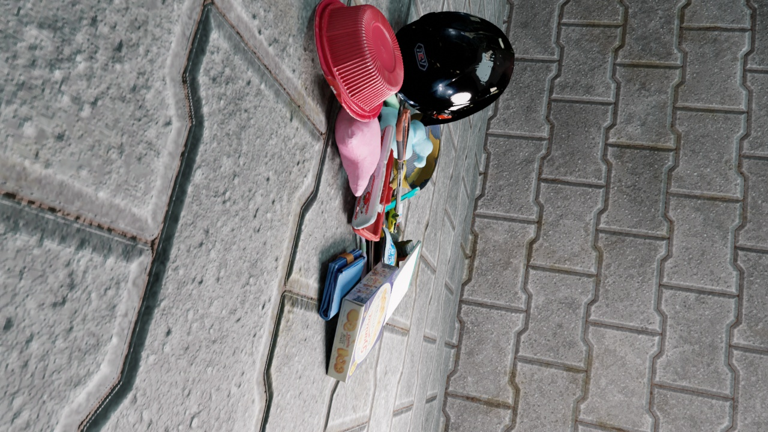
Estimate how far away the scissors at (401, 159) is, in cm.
110.9
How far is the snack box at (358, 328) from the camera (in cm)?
108.0
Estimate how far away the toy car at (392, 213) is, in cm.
128.3
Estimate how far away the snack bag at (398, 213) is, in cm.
135.7
